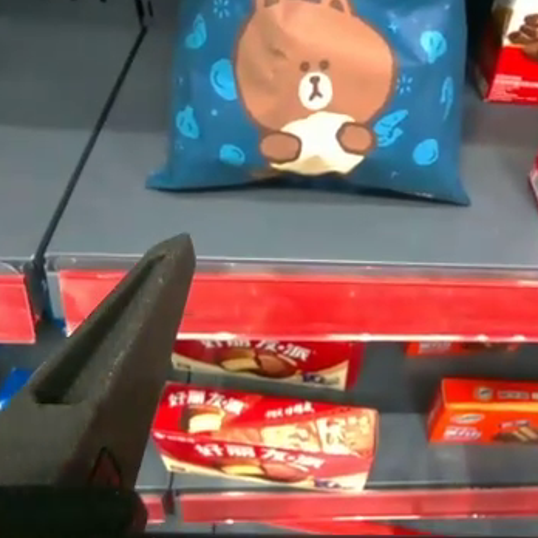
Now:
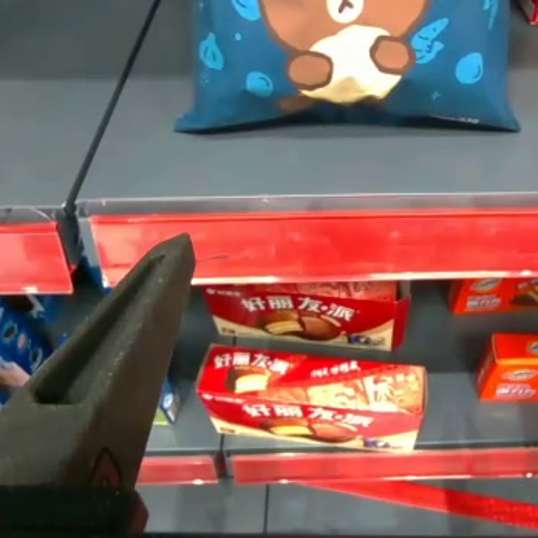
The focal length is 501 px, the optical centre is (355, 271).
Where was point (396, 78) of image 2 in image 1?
[359, 158]
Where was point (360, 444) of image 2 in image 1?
[311, 484]
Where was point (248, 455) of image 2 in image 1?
[197, 494]
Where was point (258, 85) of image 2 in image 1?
[231, 156]
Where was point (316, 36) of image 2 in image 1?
[287, 118]
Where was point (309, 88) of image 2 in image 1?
[279, 162]
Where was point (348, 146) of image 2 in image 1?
[312, 212]
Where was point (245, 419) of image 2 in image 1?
[196, 458]
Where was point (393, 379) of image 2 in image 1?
[345, 422]
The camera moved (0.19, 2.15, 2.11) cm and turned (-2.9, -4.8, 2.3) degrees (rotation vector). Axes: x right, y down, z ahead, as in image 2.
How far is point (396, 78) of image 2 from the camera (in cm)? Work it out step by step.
Same point in image 1: (359, 158)
Lens distortion: small
Without the rotation = (359, 158) rotated by (2.9, 4.8, -2.3) degrees = (396, 130)
Disparity in y = 130 − 78 = 52 px
Pixels from centre = 130 − 271 = -141 px
Depth = (focal length × move down − pixels from centre × move ahead) / disparity = (501 × 2.15 − (-141) × 2.11) / 52 = (1077.15 − (-297.51)) / 52 = 1374.66 / 52 = 26.4 cm
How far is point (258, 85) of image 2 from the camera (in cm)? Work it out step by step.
Same point in image 1: (231, 156)
Lens distortion: small
Without the rotation = (231, 156) rotated by (2.9, 4.8, -2.3) degrees = (268, 135)
Disparity in y = 135 − 85 = 50 px
Pixels from centre = 135 − 271 = -136 px
Depth = (focal length × move down − pixels from centre × move ahead) / disparity = (501 × 2.15 − (-136) × 2.11) / 50 = (1077.15 − (-286.96)) / 50 = 1364.11 / 50 = 27.3 cm
